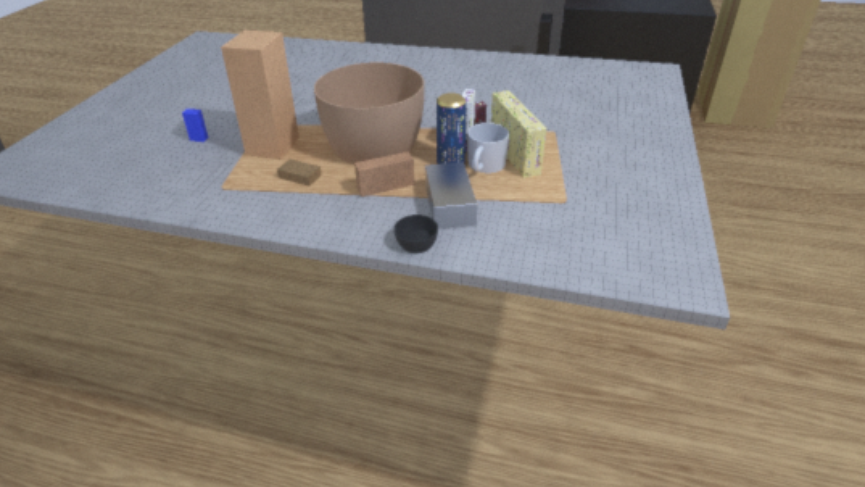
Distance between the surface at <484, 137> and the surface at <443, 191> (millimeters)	206
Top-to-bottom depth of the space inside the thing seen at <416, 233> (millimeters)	25
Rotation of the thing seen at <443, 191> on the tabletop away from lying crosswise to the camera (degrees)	83
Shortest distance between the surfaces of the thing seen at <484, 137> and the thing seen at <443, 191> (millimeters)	17
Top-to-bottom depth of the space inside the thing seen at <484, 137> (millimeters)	62
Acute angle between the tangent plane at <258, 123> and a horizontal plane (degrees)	90
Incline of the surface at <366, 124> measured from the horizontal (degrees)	86
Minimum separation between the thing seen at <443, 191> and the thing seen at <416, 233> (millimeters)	8
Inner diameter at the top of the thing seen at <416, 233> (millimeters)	66
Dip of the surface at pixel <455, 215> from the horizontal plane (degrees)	90
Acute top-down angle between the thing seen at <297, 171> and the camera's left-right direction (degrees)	24
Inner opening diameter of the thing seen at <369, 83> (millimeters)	202
